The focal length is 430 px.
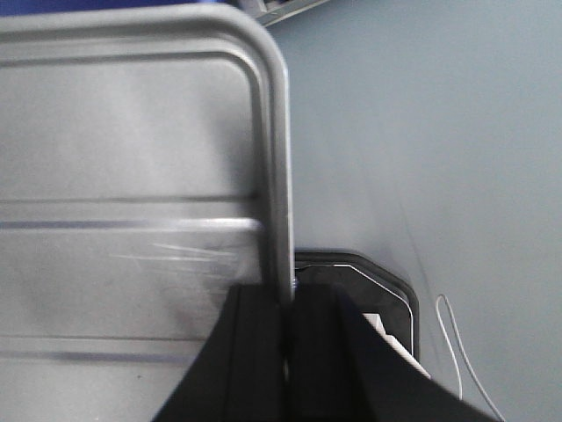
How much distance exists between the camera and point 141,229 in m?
0.13

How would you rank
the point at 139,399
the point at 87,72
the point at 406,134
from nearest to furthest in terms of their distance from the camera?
1. the point at 87,72
2. the point at 139,399
3. the point at 406,134

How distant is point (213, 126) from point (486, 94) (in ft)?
2.90

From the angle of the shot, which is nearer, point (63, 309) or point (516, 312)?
point (63, 309)

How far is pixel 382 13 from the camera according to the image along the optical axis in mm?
882

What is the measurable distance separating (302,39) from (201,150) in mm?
889

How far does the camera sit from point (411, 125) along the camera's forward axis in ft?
3.03

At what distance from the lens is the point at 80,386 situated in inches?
5.96

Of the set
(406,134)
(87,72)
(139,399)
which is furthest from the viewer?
(406,134)

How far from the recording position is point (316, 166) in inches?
41.20

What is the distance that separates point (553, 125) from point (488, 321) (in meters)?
0.47

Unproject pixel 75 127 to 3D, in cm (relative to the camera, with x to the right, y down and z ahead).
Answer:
(-5.5, -1.9, 11.8)

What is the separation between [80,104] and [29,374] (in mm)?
100

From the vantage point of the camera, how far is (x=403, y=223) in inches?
39.30

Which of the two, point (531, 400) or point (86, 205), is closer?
point (86, 205)

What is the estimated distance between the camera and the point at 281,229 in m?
0.12

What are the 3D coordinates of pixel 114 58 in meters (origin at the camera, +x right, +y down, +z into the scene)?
(-0.042, -0.035, 0.112)

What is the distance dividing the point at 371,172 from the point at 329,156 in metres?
0.11

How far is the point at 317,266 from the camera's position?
3.550 feet

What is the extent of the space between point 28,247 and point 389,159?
0.89 metres

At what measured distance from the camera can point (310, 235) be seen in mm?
1141

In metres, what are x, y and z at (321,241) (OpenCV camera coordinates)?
(0.108, 0.117, 1.133)

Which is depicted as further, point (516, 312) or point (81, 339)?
point (516, 312)
